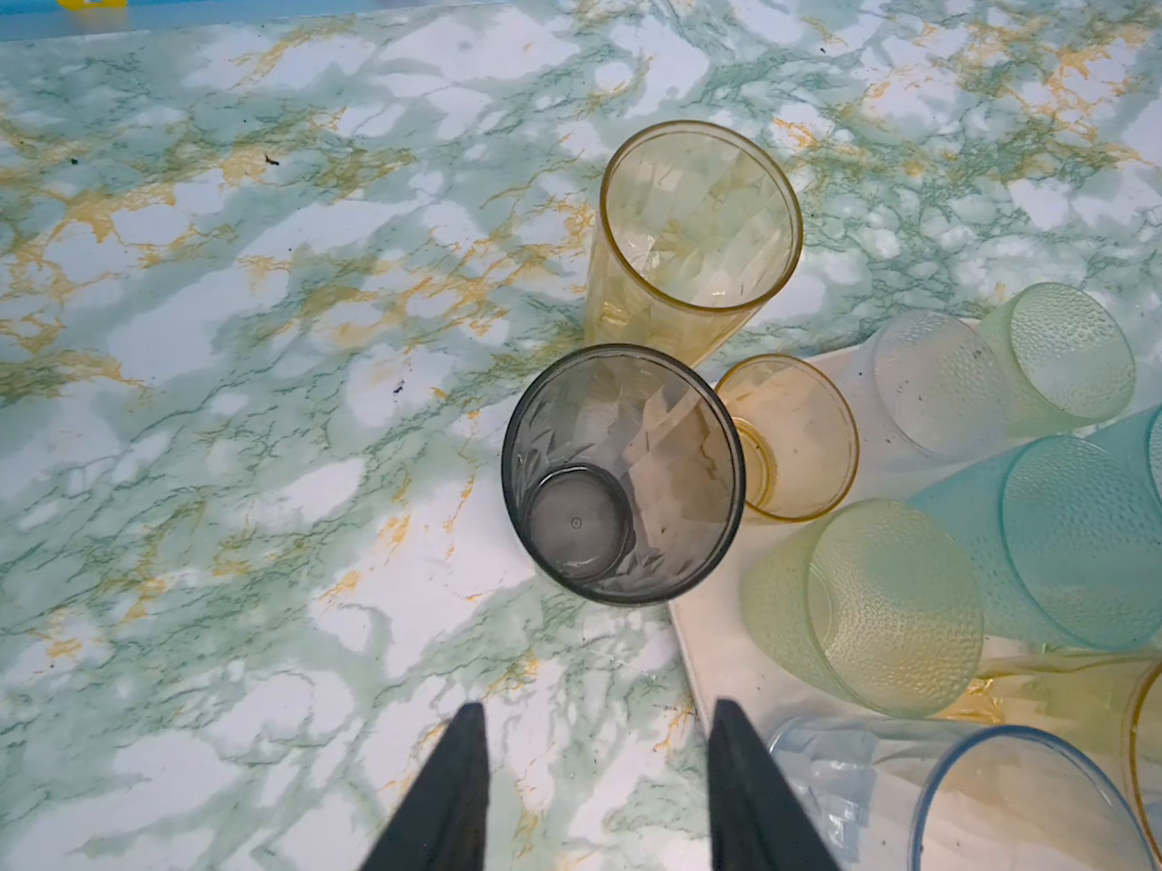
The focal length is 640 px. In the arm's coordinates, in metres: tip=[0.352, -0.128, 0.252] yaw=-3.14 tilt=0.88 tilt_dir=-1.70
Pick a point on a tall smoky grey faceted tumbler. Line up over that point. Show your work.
Tall smoky grey faceted tumbler: pixel (616, 509)
Spot straight below the gripper: (508, 680)
Gap right in the image: about 0.053 m
Gap up in the image: about 0.077 m
Image right, in the arm's axes = (cos(yaw), sin(yaw)) = (cos(-3.14), sin(-3.14)) = (-1.000, -0.002)
Image up, in the arm's axes = (-sin(yaw), cos(yaw)) = (0.002, -1.000)
Move = gap right * image right + gap up * image up = 0.053 * (-1.000, -0.002) + 0.077 * (0.002, -1.000) = (-0.053, -0.077) m
New position = tip + move = (0.352, -0.128) + (-0.053, -0.077) = (0.299, -0.205) m
Length of the move = sqrt((-0.053)^2 + (-0.077)^2) = 0.093 m
Already lined up (within 0.02 m)? 0.093 >= 0.02, so no
